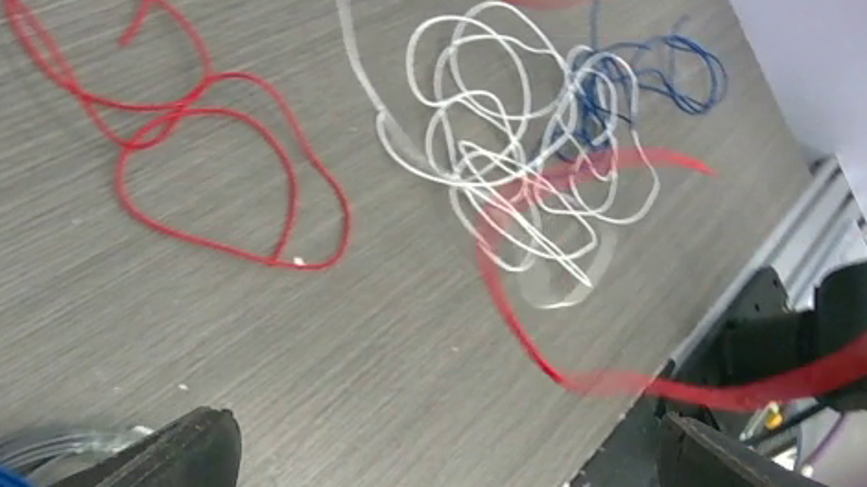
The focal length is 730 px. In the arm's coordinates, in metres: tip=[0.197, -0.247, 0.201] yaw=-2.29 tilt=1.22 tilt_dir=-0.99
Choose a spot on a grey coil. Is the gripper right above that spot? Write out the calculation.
Grey coil: at (48, 454)
Spot straight below the gripper: (182, 475)
Gap right in the image ≈ -0.051 m
Gap up in the image ≈ 0.004 m
Image right, in the arm's axes = (cos(yaw), sin(yaw)) = (cos(-2.29), sin(-2.29)) = (-0.659, -0.752)
Image up, in the arm's axes = (-sin(yaw), cos(yaw)) = (0.752, -0.659)
Move = gap right × image right + gap up × image up = -0.051 × (-0.659, -0.752) + 0.004 × (0.752, -0.659) = (0.037, 0.036) m
New position = tip + move = (0.197, -0.247) + (0.037, 0.036) = (0.234, -0.211) m
Distance to move = √(0.037² + 0.036²) = 0.052 m
Lined up (within 0.02 m)? 0.052 ≥ 0.02, so no
